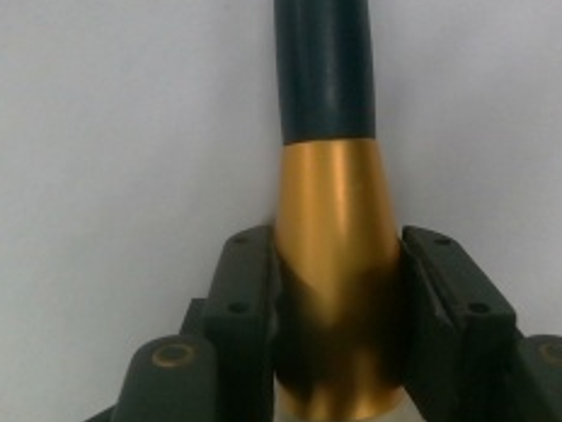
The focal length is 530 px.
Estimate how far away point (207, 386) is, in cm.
6.1
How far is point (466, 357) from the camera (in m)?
0.069
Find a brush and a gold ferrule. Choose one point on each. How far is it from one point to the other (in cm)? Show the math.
Brush: at (328, 224), depth ≈ 7.7 cm
Gold ferrule: at (340, 338), depth ≈ 7.9 cm
Offset across the image ≈ 1.7 cm
Depth offset = 7.9 − 7.7 = 0.2 cm
Distance = √(offset across the image² + depth offset²) = √(1.7² + 0.2²) = 1.7 cm
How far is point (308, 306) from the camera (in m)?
0.079
